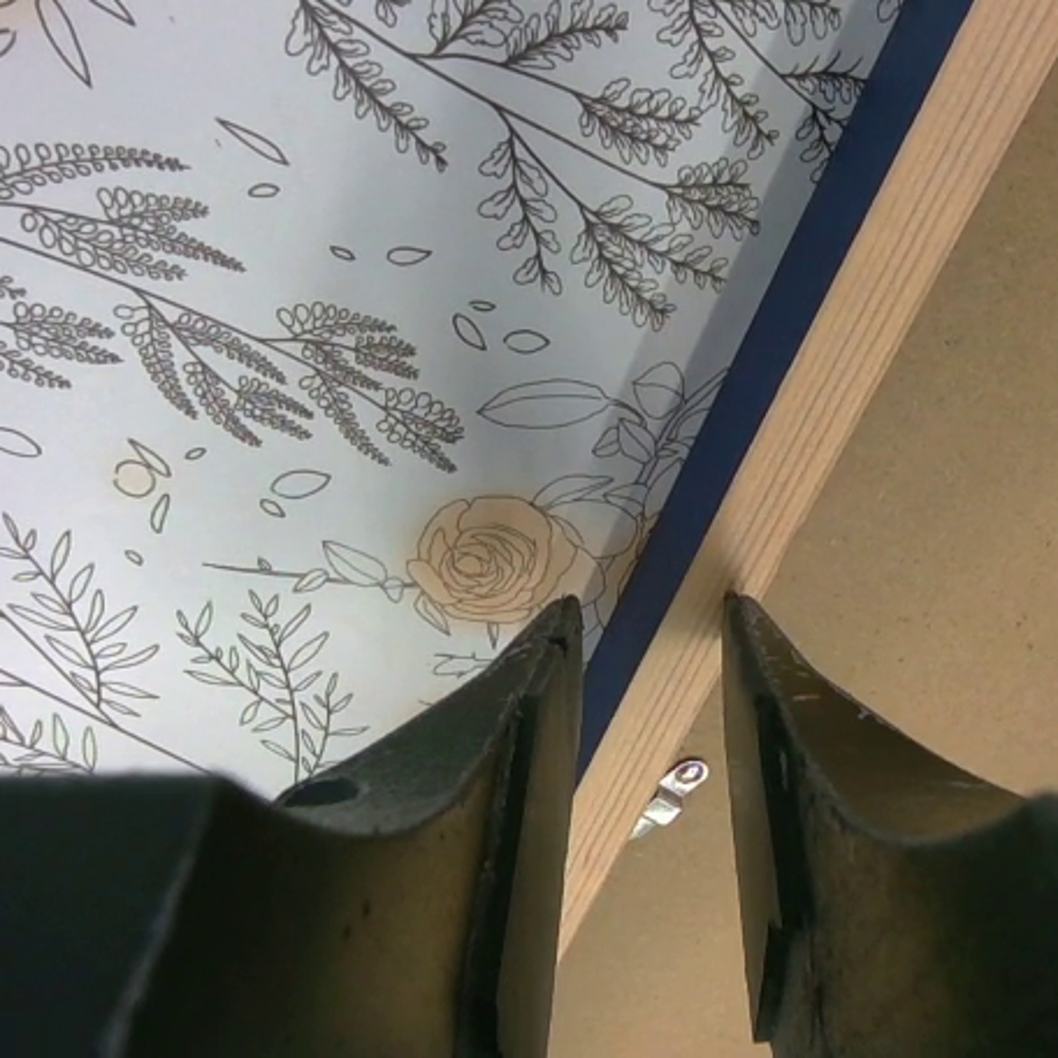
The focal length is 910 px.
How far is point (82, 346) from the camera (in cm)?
12.5
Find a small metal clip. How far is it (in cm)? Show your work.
Pixel: (690, 773)
Edge pixels: (644, 833), (698, 760)
Apparent size = √((698 - 644)² + (833 - 760)²) = 91 px
Actual size ≈ 2.0 cm
Depth = focal length · actual size / apparent size = 910 · 2.0 / 91 = 20.0 cm
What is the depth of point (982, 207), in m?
0.141
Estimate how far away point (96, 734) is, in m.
0.156
